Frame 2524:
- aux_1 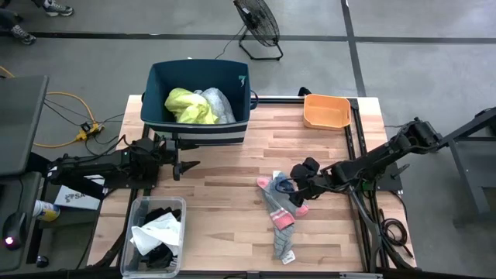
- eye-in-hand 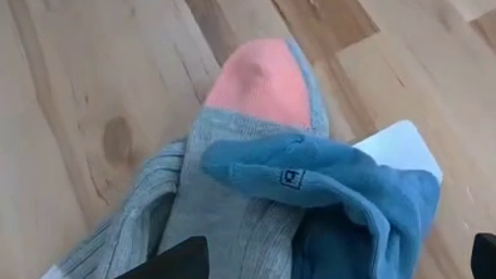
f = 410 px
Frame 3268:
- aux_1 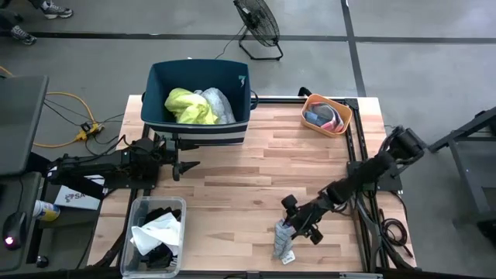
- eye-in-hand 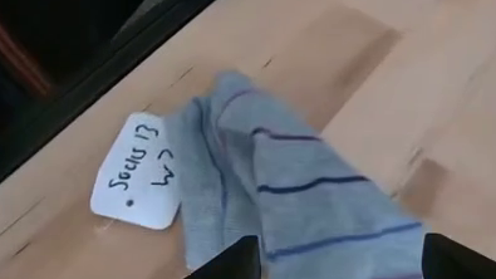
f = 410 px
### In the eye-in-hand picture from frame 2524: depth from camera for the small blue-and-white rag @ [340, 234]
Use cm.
15.7

